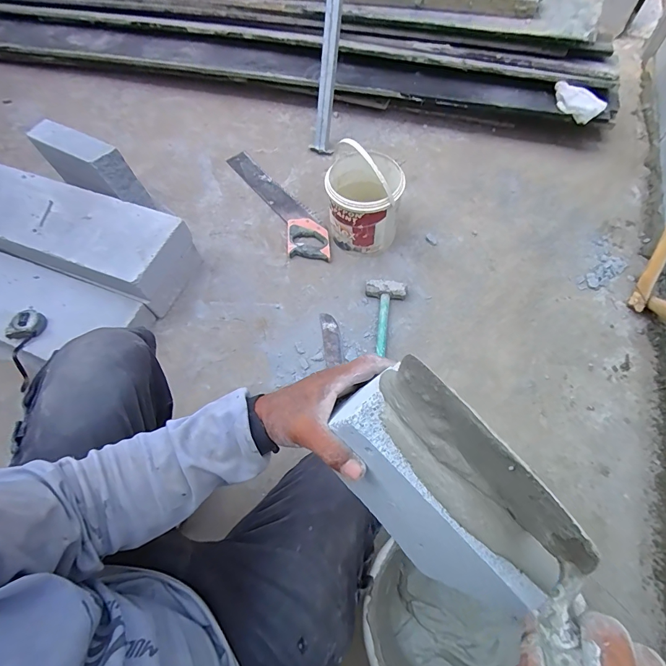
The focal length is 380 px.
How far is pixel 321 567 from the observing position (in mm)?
467

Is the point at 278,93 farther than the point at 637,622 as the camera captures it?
Yes

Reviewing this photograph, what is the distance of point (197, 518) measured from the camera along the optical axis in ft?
2.430

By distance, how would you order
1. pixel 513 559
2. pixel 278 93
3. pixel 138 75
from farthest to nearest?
pixel 138 75 → pixel 278 93 → pixel 513 559

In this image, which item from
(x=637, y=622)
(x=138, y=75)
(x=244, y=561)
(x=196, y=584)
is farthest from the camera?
(x=138, y=75)

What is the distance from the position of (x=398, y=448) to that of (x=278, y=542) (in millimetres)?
299

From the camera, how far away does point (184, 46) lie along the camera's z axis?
1439 mm

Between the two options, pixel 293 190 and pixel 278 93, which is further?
pixel 278 93

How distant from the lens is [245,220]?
1110mm

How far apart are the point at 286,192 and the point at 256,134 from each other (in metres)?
0.363

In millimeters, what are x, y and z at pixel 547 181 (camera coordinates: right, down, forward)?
(628, -443, 1103)

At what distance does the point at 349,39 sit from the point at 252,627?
1460mm

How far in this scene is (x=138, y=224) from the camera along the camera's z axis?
3.069 feet

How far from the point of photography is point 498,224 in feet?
3.436

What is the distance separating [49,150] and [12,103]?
853 millimetres

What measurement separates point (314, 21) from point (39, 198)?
1024 millimetres

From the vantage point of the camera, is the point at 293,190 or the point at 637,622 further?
the point at 293,190

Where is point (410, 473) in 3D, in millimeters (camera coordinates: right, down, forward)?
(54, 99, 267)

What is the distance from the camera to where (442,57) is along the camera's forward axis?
117.2 centimetres

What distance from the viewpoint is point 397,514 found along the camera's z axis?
39.0cm

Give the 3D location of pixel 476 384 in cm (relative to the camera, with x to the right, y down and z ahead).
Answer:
(32.2, 11.6, 84.8)

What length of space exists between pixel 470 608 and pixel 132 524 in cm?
53.7

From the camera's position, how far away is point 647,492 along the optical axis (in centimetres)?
73.1
